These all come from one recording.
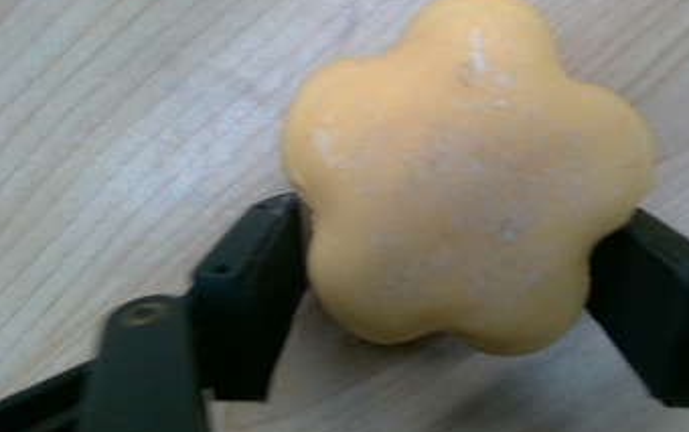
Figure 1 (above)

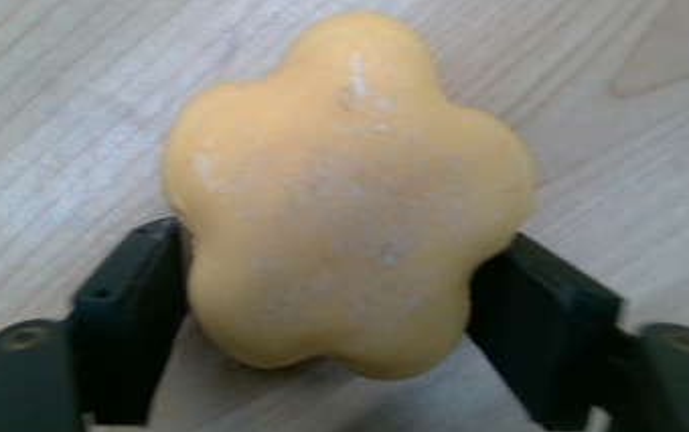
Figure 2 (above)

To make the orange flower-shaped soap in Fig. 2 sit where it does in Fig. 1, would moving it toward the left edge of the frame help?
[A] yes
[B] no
B
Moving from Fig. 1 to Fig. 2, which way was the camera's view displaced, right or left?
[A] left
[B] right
B
